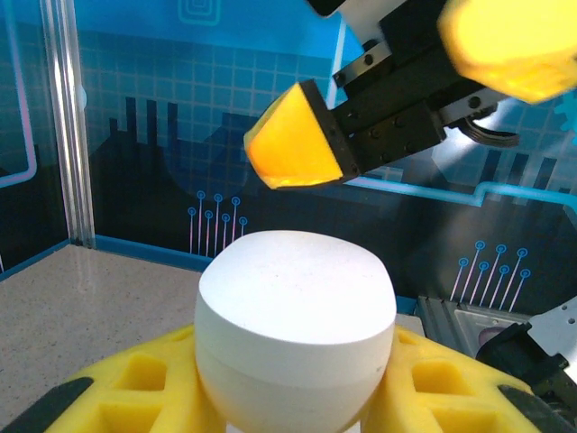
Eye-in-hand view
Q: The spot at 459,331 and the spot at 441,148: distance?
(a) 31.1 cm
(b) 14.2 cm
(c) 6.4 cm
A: (a)
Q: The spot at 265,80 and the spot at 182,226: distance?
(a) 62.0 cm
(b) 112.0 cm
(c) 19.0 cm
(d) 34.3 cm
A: (d)
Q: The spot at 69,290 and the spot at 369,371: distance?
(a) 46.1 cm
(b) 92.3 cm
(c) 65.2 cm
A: (c)
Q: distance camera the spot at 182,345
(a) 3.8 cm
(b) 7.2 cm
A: (b)
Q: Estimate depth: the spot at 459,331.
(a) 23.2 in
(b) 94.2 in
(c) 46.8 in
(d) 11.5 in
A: (a)
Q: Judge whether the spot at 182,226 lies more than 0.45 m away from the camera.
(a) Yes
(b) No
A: (a)
